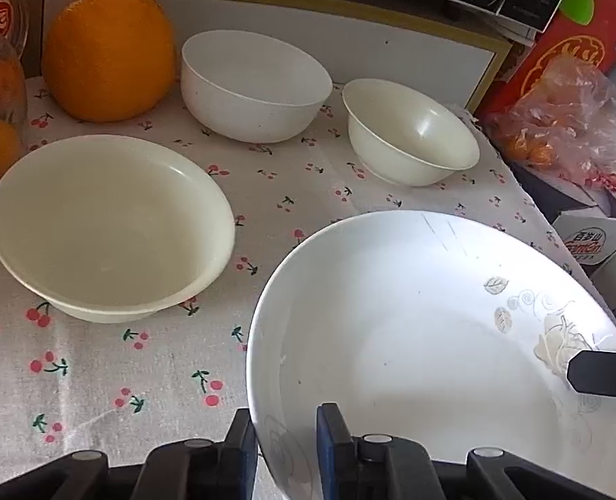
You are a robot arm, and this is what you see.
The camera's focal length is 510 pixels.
Tell me the distance between the point at x=231, y=22 and the point at x=222, y=140. Use inches. About 4.9 in
Let me know whether the point at x=231, y=22 is farther from the camera than 30 in. Nope
Ranking the point at x=606, y=67 and the point at x=246, y=142 by distance from the camera, which comes out farther? The point at x=606, y=67
The point at x=222, y=140 — depth? Use inches. About 13.4 in
